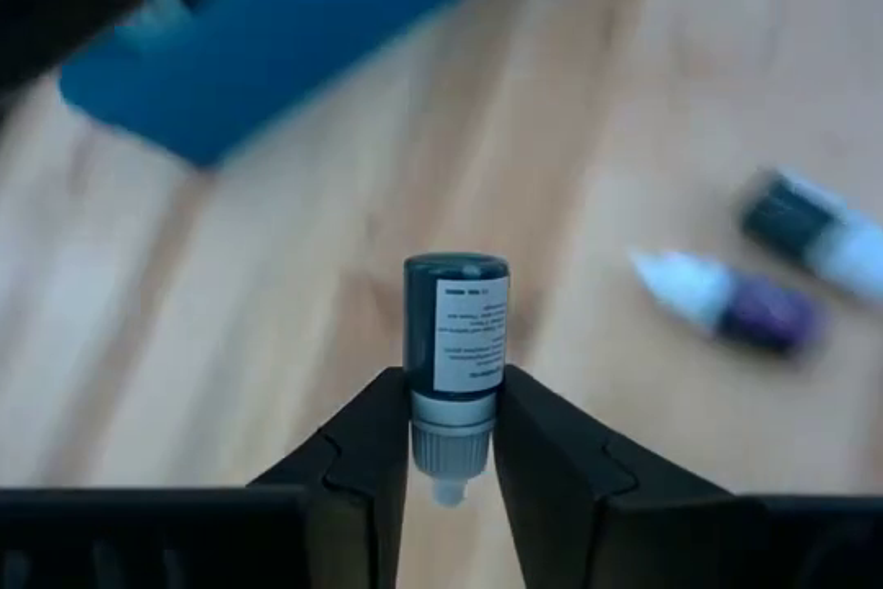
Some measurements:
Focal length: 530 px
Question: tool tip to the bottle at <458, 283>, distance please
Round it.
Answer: 3 centimeters

